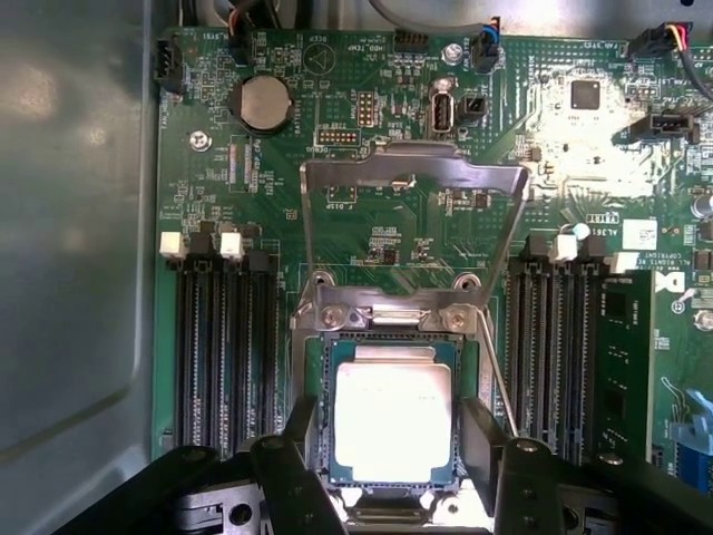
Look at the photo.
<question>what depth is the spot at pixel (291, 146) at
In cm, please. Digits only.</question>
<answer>16.8</answer>
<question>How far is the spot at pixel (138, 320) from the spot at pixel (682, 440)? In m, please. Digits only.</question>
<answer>0.210</answer>
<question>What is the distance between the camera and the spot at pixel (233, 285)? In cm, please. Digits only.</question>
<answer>16.3</answer>
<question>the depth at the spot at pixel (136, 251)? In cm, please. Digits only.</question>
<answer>15.9</answer>
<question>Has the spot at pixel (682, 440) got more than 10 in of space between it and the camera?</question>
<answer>No</answer>
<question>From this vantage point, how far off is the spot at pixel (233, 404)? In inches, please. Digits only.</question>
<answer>6.5</answer>
